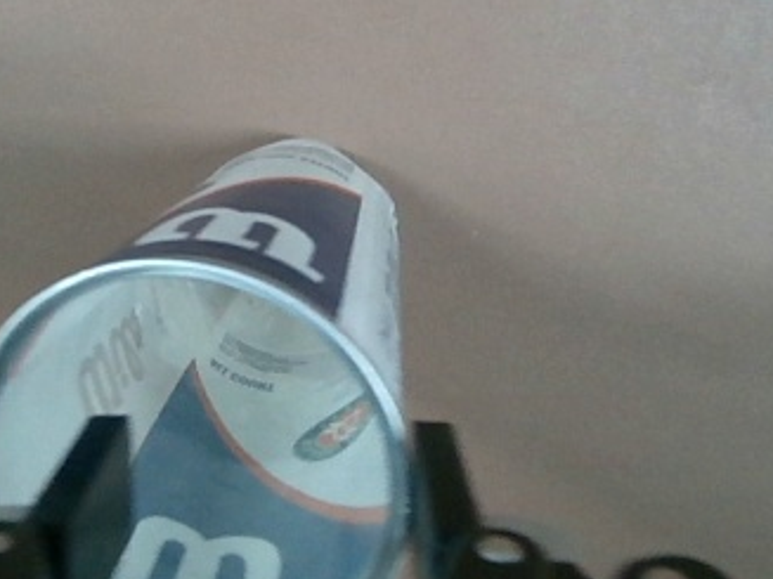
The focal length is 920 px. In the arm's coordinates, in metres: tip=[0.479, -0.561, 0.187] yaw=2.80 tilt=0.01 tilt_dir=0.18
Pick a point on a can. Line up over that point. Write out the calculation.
Can: at (237, 329)
Where the gripper would land: (277, 447)
Offset right in the image ≈ -0.013 m
Offset up in the image ≈ 0.012 m
Image right, in the arm's axes = (cos(yaw), sin(yaw)) = (cos(2.80), sin(2.80)) = (-0.942, 0.335)
Image up, in the arm's axes = (-sin(yaw), cos(yaw)) = (-0.335, -0.942)
Move = offset right × image right + offset up × image up = -0.013 × (-0.942, 0.335) + 0.012 × (-0.335, -0.942) = (0.008, -0.016) m
Target = tip + move = (0.479, -0.561) + (0.008, -0.016) = (0.487, -0.577) m
Length of the move = √(0.008² + (-0.016)²) = 0.018 m
Lined up before the move (within 0.02 m)? 0.018 < 0.02, so yes
